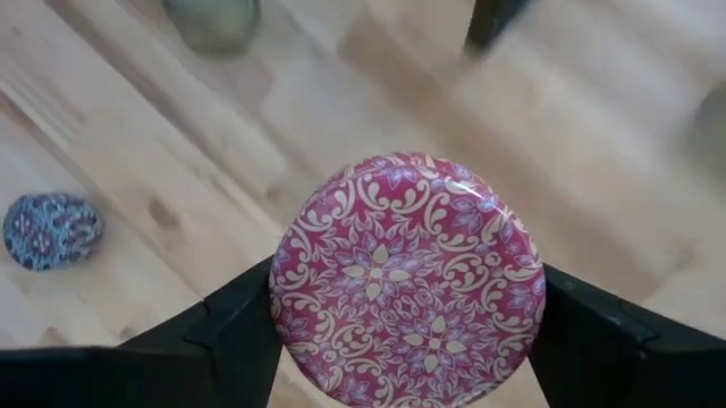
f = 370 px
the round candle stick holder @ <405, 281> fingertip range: 29 millimeters
